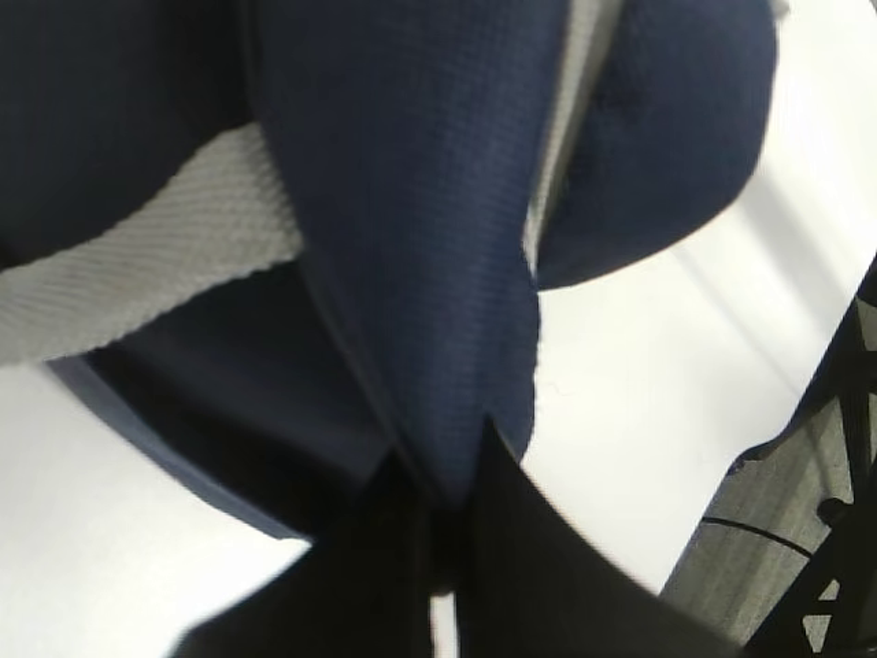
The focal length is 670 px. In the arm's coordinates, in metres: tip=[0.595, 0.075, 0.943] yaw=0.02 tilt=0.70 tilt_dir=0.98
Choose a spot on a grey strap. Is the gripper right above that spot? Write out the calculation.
Grey strap: pixel (151, 266)
Going straight down, the gripper lands at: (252, 454)
Offset right in the image ≈ -0.052 m
Offset up in the image ≈ 0.032 m
Image right, in the arm's axes = (cos(yaw), sin(yaw)) = (cos(0.02), sin(0.02)) = (1.000, 0.020)
Image up, in the arm's axes = (-sin(yaw), cos(yaw)) = (-0.020, 1.000)
Move = offset right × image right + offset up × image up = -0.052 × (1.000, 0.020) + 0.032 × (-0.020, 1.000) = (-0.053, 0.031) m
Target = tip + move = (0.595, 0.075) + (-0.053, 0.031) = (0.542, 0.106) m
Distance to move = √((-0.053)² + 0.031²) = 0.061 m
Lined up (within 0.02 m)? 0.061 ≥ 0.02, so no
